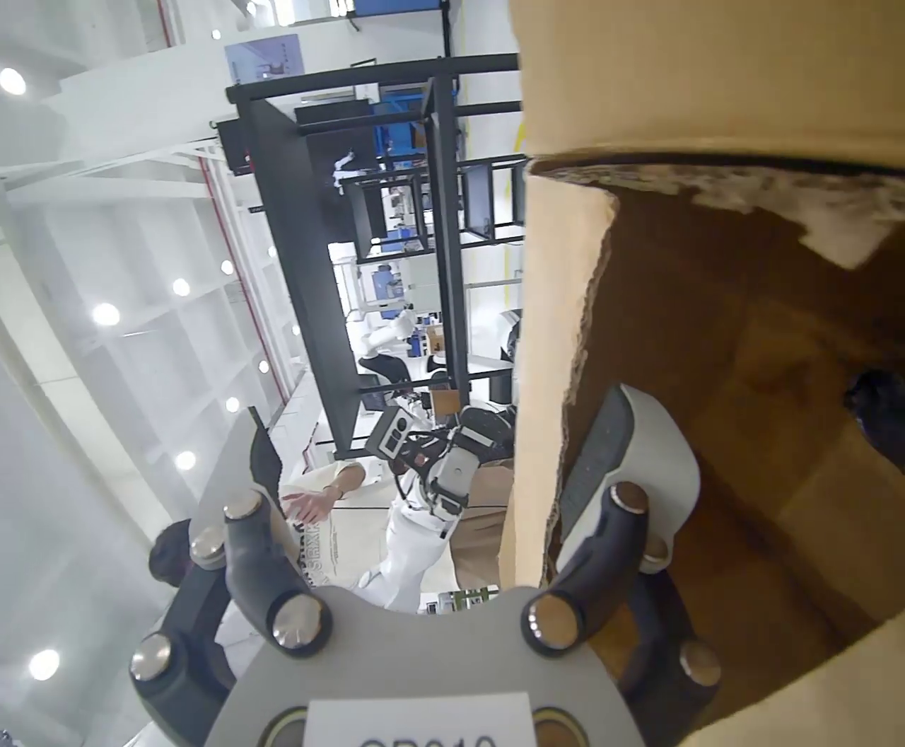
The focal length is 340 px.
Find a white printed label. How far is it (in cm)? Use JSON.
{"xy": [469, 719], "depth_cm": 4.5}
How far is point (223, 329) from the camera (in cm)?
475.5
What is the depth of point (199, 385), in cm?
432.7
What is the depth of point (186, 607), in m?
0.069
